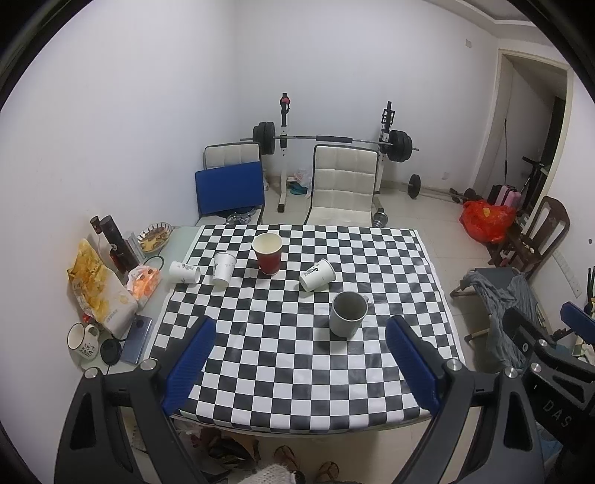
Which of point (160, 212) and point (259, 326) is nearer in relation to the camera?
point (259, 326)

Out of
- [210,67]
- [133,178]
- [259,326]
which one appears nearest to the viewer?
[259,326]

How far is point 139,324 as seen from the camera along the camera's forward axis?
536 millimetres

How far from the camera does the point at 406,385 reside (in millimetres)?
441

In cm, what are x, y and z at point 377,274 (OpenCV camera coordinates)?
(24.8, 6.7, 69.6)

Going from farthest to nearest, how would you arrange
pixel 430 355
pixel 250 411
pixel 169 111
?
pixel 169 111, pixel 250 411, pixel 430 355

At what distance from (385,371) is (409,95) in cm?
252.0

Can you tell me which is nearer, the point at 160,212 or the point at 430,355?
the point at 430,355

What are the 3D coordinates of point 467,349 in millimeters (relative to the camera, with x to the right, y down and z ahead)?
(1122, 644, 1119)

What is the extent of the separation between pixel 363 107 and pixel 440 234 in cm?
150.0

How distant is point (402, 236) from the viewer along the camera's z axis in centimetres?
82.9

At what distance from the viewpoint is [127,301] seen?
51.3 centimetres

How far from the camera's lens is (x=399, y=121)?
2001mm

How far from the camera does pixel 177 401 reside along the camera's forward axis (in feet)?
0.22

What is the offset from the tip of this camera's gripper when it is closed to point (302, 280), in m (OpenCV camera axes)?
(0.011, 0.041, 0.494)

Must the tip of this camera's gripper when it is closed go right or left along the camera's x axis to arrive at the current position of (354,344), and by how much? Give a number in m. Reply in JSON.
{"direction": "right", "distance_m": 0.139}

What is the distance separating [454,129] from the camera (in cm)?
193.9

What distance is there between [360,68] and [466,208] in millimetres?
1880

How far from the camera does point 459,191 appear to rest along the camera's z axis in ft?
8.29

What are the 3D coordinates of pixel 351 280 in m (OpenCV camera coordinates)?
(0.159, 0.082, 0.680)

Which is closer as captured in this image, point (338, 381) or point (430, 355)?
point (430, 355)

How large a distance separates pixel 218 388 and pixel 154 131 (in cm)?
105.0

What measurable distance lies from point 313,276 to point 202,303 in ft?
1.09

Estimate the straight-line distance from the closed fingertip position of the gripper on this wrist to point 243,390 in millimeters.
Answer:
440

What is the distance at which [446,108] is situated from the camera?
5.838 feet

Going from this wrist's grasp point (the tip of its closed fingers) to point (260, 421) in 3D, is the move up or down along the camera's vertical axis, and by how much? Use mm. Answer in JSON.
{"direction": "down", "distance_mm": 329}

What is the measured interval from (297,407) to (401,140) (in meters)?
2.14
